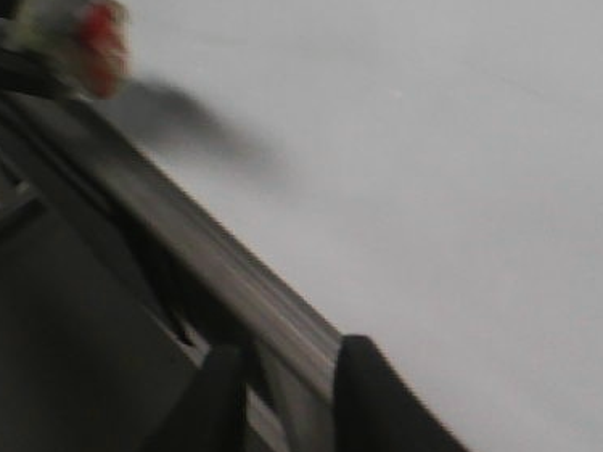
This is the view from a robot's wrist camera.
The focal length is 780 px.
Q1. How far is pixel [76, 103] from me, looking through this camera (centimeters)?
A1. 30.2 cm

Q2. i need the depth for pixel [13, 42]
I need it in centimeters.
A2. 23.6 cm

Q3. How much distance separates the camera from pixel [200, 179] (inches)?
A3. 10.4 in

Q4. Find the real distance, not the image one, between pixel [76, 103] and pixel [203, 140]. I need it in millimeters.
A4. 69 mm

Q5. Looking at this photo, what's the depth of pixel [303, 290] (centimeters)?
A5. 23.8 cm

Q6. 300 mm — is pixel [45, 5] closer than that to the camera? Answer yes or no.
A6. yes

